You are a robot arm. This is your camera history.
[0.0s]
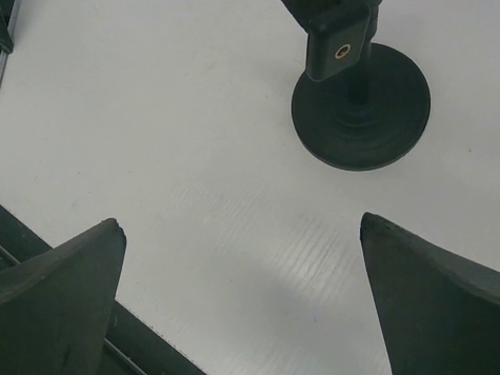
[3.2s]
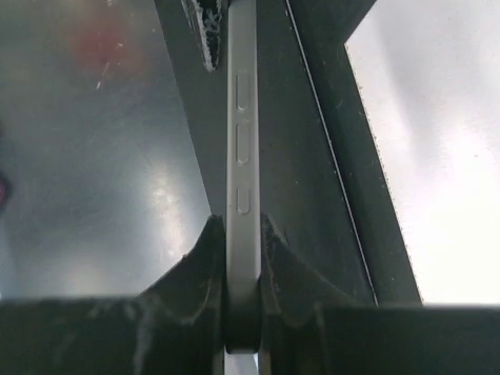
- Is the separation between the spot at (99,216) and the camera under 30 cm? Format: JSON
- {"value": false}
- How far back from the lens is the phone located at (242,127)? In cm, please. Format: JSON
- {"value_cm": 10.3}
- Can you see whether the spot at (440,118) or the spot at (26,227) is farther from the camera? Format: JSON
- {"value": "spot at (26,227)"}
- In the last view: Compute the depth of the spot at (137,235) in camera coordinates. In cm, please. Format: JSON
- {"value_cm": 44.2}
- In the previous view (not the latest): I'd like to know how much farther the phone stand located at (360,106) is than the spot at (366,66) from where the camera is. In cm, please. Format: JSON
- {"value_cm": 4.5}
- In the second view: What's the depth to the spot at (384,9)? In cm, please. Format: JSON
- {"value_cm": 33.9}
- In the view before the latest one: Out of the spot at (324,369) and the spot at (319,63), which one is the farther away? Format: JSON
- {"value": "spot at (324,369)"}
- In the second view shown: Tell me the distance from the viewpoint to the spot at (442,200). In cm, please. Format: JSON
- {"value_cm": 33.6}
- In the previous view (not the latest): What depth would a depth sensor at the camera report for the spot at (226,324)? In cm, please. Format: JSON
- {"value_cm": 33.0}
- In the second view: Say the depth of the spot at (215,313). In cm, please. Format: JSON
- {"value_cm": 7.3}
